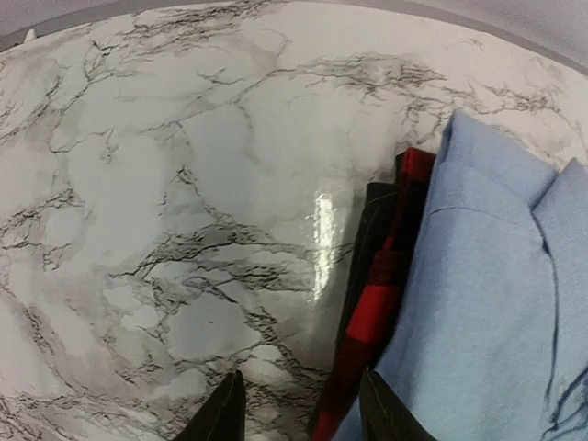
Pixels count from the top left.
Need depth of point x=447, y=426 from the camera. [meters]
It's about 0.091 m away.
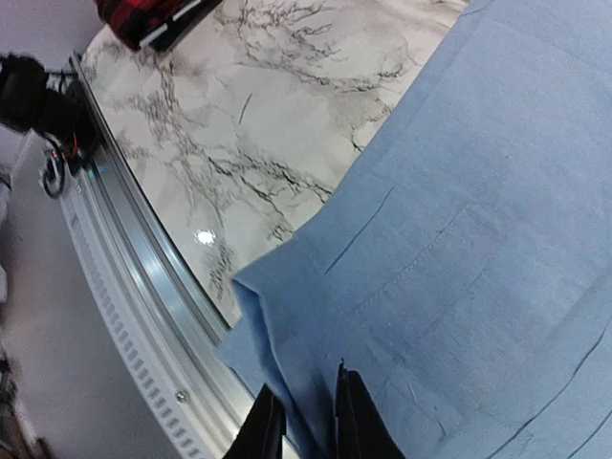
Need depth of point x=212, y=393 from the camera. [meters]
It's about 0.228 m away.
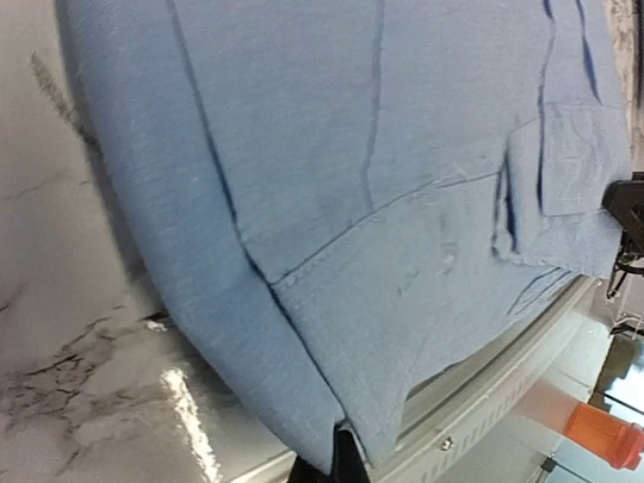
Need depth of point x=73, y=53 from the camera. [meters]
It's about 0.062 m away.
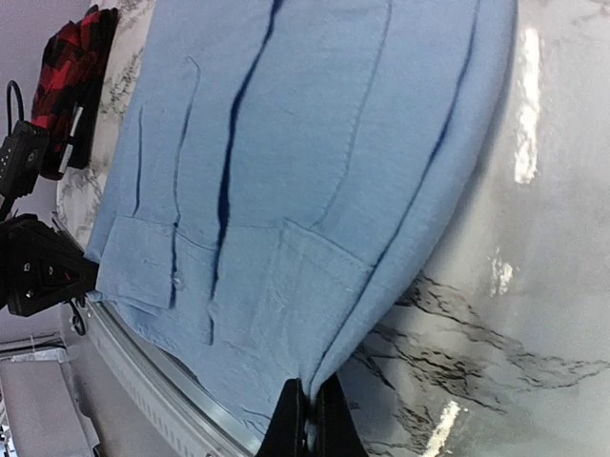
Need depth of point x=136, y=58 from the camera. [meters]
It's about 0.258 m away.
